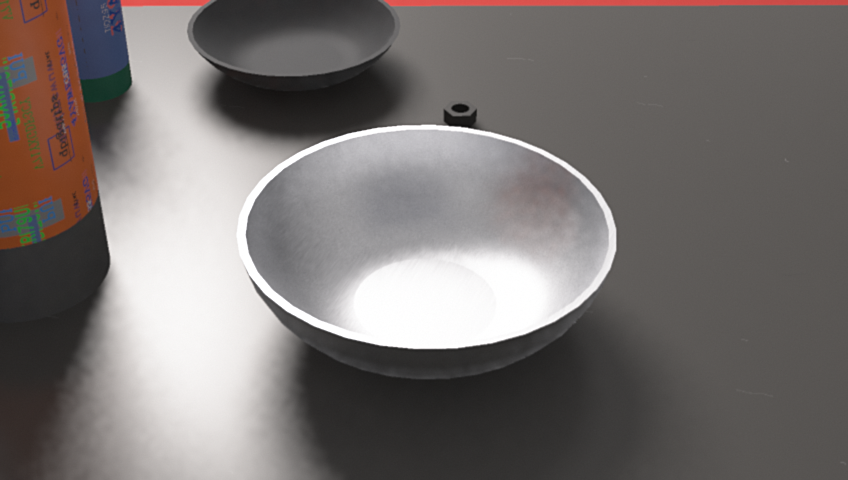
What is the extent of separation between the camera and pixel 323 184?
56.6 cm

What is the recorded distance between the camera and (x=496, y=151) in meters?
0.57

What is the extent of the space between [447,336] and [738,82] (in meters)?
0.29

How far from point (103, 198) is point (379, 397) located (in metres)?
0.20

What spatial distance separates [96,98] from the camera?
2.242ft

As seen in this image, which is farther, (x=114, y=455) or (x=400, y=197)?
(x=400, y=197)

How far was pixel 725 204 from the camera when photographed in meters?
0.61

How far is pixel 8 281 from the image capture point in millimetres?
517

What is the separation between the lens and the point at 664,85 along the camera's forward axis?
2.327 feet

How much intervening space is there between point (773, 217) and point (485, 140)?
152 mm

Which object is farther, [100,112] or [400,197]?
[100,112]

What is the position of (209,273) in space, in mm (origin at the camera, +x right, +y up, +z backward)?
(-99, -15, -560)

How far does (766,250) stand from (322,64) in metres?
0.28

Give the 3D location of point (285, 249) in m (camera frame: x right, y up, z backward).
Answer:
(-0.062, -0.004, -0.541)

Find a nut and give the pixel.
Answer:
(460, 114)

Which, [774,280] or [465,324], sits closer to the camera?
[465,324]

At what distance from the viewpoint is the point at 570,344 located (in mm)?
524

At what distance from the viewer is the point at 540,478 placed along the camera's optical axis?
1.515 feet
